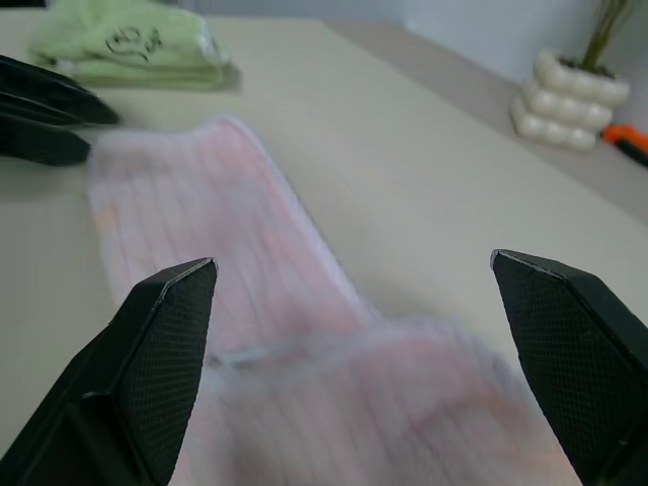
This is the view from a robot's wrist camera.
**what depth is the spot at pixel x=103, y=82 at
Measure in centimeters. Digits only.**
36.1

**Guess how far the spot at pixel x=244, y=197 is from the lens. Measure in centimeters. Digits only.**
26.7

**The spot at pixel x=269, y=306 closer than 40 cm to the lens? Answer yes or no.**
Yes.

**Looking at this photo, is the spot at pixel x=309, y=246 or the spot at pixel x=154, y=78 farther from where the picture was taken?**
spot at pixel x=154, y=78

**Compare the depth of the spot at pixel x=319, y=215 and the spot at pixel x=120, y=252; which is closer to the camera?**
spot at pixel x=120, y=252

